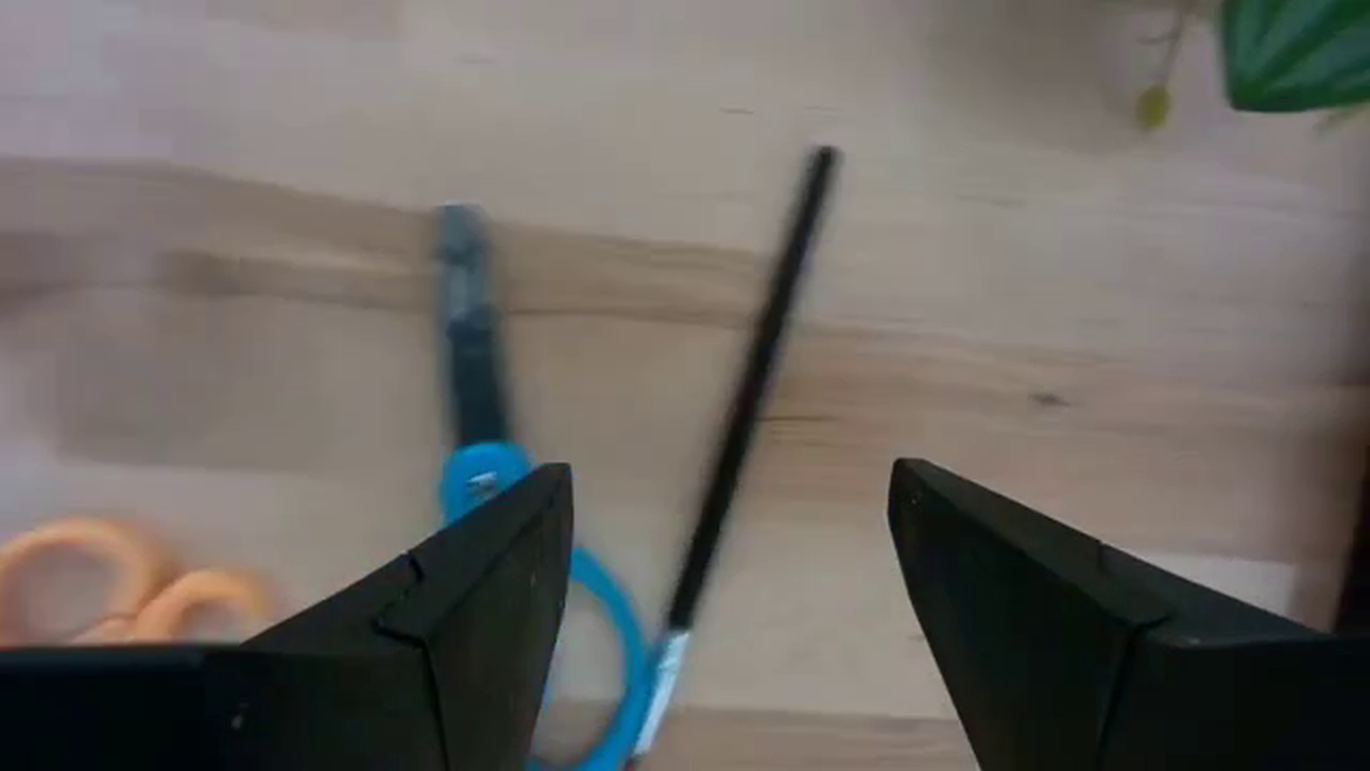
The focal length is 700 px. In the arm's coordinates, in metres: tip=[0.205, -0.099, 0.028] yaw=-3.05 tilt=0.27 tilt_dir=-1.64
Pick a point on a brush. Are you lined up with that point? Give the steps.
Brush: pixel (748, 407)
Where the gripper would land: (722, 446)
Gap right in the image ≈ 0.005 m
Gap up in the image ≈ 0.009 m
Image right, in the arm's axes = (cos(yaw), sin(yaw)) = (cos(-3.05), sin(-3.05)) = (-0.996, -0.091)
Image up, in the arm's axes = (-sin(yaw), cos(yaw)) = (0.091, -0.996)
Move = gap right × image right + gap up × image up = 0.005 × (-0.996, -0.091) + 0.009 × (0.091, -0.996) = (-0.004, -0.009) m
Goal = tip + move = (0.205, -0.099) + (-0.004, -0.009) = (0.201, -0.108) m
Length of the move = √((-0.004)² + (-0.009)²) = 0.010 m
Lined up (within 0.02 m)? 0.010 < 0.02, so yes
